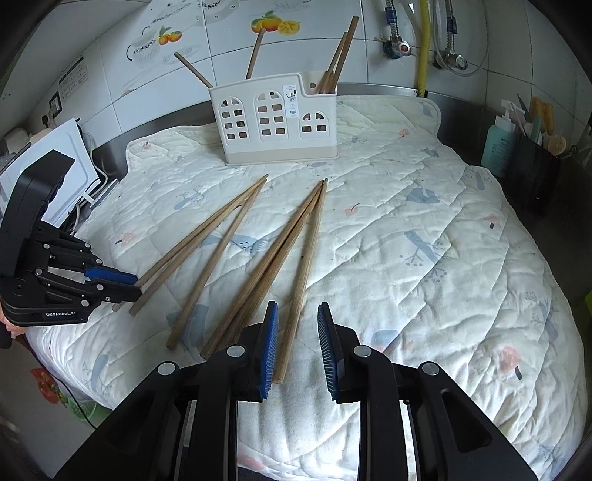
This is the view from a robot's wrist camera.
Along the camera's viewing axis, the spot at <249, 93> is 26.6 centimetres out.
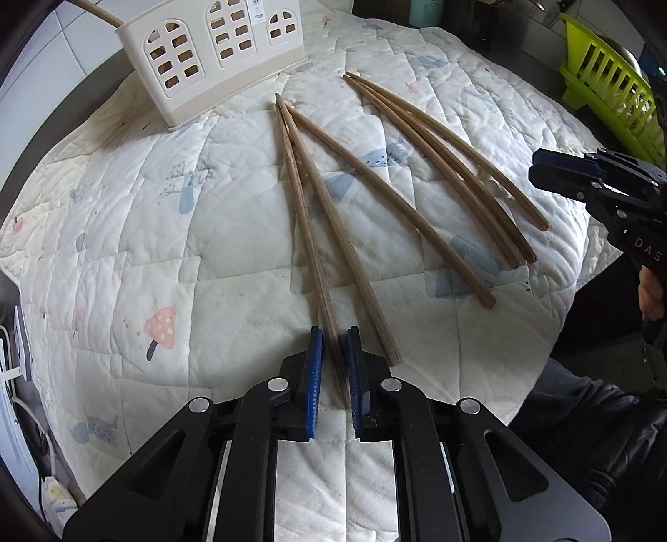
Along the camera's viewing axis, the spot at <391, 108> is 18.7 centimetres out.
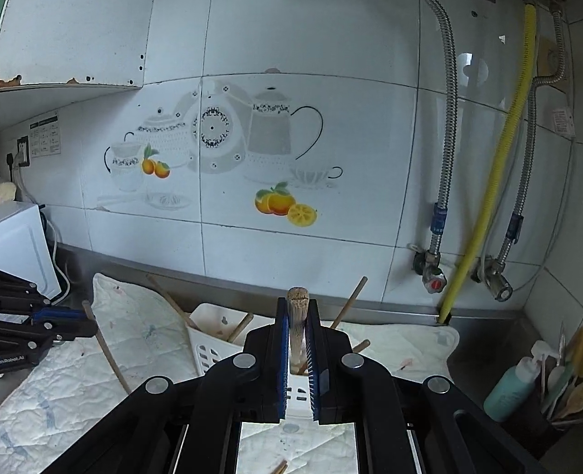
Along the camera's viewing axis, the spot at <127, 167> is 46.2 centimetres out.
